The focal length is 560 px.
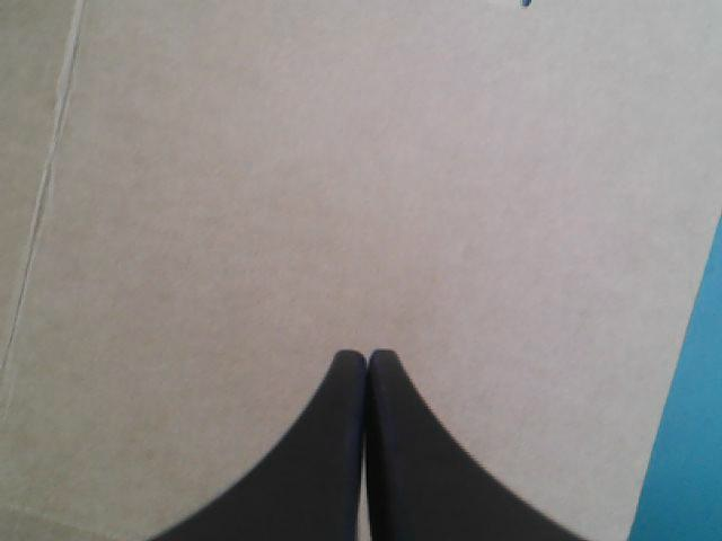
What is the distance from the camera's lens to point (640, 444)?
243 mm

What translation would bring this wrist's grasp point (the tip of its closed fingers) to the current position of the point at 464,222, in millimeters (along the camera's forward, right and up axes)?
(120, 44, 42)

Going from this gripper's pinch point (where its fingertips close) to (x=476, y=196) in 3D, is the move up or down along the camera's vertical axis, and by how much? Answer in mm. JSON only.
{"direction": "up", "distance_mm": 53}

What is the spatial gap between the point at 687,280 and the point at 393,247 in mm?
126

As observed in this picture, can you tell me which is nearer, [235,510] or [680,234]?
[235,510]

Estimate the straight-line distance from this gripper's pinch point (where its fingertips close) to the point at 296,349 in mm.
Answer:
129

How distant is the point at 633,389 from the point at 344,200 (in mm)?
149

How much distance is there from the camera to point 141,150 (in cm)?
24.6

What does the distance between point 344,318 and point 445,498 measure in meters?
0.18

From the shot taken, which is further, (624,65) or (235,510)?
(624,65)

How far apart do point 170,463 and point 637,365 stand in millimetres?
209

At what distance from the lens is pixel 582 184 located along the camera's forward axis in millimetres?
240

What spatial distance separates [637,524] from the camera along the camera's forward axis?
0.800ft

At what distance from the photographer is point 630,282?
24.0 cm

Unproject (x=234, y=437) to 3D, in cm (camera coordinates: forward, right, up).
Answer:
(25.0, -5.6, -8.6)

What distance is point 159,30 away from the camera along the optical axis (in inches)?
9.59

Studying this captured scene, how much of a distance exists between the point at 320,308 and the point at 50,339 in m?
0.12

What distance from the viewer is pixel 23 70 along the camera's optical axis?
0.808 feet

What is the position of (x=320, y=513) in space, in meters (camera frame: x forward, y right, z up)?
(0.064, -0.004, -0.031)

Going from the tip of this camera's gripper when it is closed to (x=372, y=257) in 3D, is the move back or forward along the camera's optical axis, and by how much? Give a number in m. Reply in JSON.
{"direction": "forward", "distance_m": 0.122}

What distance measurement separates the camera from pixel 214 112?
0.802 feet

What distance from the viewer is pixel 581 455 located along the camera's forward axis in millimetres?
244

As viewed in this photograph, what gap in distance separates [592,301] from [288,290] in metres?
0.13

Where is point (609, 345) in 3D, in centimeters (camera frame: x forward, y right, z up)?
(24.2, 10.7, -4.3)
